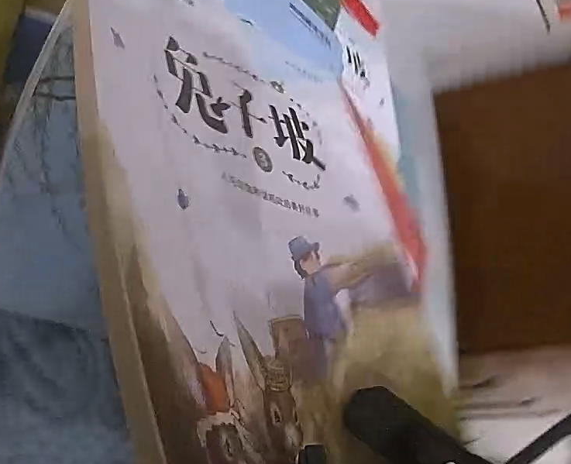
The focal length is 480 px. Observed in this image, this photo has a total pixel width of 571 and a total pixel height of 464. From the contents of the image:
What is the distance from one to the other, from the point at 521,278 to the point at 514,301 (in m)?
0.03

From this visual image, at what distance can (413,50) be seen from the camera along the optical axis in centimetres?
54.1

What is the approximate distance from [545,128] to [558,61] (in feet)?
0.38

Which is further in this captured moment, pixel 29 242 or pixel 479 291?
pixel 479 291

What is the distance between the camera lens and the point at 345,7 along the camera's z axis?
383 millimetres

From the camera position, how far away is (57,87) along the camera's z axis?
147mm

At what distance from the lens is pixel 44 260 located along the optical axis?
0.14 m

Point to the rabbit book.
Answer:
(244, 225)

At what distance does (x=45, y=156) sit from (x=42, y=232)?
0.084 ft

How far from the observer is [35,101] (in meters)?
0.14

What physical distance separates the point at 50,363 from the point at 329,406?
92 mm

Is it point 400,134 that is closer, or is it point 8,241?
point 8,241

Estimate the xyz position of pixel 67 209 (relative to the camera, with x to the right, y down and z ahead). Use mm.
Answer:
(-70, -10, 143)

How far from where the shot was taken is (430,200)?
449mm

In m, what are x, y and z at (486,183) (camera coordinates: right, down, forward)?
(0.241, -0.068, 0.543)

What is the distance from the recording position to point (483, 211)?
0.53 m

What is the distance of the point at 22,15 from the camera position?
0.14 m

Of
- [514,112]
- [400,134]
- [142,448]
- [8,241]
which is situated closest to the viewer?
[142,448]
